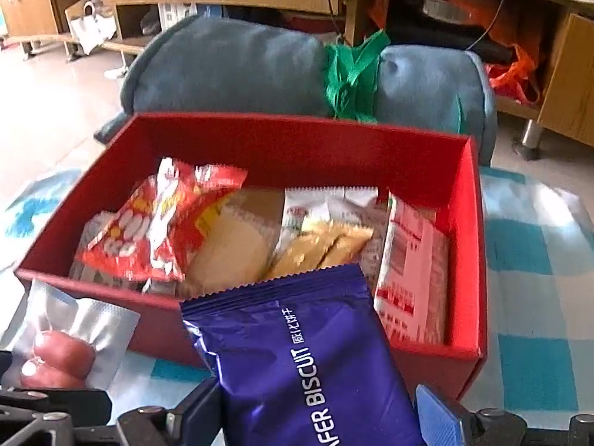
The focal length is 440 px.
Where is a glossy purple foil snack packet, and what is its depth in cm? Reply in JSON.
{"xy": [315, 384], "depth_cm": 13.7}
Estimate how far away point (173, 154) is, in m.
0.356
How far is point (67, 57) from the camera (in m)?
1.287
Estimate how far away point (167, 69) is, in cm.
34.3
